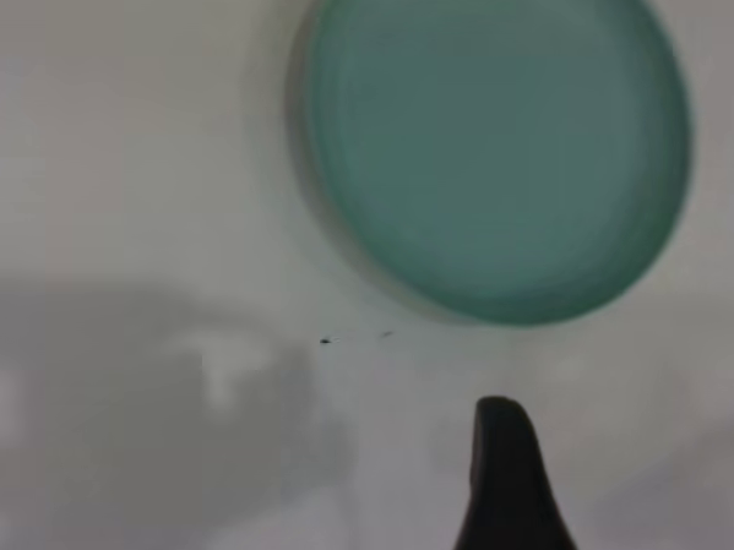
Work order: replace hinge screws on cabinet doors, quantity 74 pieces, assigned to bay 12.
### Can you tell me whether point 43,343 or point 423,16 is closer to the camera?
point 43,343

### Are the camera and the plate located at 496,143 less than 90 centimetres apart? Reply YES or NO.
YES

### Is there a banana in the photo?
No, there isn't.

### What's the depth to point 694,457? Write numbers in words.
thirty-nine centimetres

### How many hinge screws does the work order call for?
The work order calls for 74 hinge screws.

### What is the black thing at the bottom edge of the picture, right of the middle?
Probably a gripper finger

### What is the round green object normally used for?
It looks like a plate or shallow dish, which is normally used for holding food.

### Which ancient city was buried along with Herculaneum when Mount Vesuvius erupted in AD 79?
Pompeii was buried along with Herculaneum in that eruption.

